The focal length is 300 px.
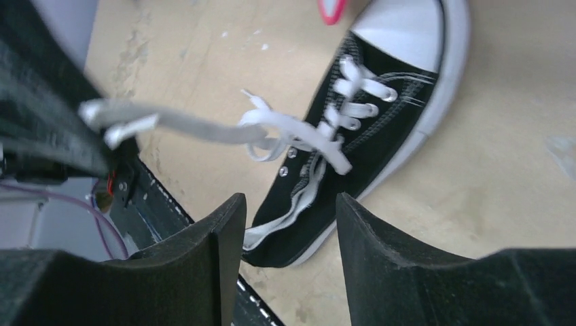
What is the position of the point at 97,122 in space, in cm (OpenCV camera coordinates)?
(-6.4, -1.5, 9.6)

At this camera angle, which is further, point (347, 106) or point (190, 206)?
point (190, 206)

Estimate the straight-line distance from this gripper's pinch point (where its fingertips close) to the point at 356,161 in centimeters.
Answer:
8.6

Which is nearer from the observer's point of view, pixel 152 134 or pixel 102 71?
pixel 152 134

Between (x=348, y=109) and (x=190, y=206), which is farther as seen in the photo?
(x=190, y=206)

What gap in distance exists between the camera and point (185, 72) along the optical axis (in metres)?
0.39

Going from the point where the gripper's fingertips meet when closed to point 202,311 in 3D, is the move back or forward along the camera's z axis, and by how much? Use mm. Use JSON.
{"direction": "back", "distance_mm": 71}

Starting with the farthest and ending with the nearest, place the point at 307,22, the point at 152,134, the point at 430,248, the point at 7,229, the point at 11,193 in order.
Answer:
the point at 7,229, the point at 11,193, the point at 152,134, the point at 307,22, the point at 430,248

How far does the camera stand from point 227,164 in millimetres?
341

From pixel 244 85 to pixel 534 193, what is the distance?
0.27 m

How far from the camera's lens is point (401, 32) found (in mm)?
185

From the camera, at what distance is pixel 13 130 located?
0.10m

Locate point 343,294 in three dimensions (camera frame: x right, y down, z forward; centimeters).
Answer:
(4.3, 10.9, 25.3)

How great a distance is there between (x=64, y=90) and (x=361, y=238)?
4.16 inches

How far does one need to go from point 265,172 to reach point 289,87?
0.09 meters

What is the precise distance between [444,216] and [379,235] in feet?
0.47

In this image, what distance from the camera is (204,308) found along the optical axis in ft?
0.26

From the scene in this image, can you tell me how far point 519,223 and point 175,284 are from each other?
0.672 feet

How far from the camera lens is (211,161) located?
359mm

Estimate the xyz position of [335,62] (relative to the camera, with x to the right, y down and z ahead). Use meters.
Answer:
(0.032, -0.079, 0.220)

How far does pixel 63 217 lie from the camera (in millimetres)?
658

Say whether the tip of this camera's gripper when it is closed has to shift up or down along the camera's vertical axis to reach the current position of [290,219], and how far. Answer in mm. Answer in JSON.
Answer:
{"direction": "down", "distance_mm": 27}

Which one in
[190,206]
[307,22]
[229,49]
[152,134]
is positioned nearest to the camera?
[307,22]

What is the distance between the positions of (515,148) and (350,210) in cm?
13.8

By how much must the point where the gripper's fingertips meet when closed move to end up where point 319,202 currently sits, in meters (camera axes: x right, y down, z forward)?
(0.022, 0.012, 0.079)

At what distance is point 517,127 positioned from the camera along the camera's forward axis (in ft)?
0.60

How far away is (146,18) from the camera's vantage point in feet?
1.50
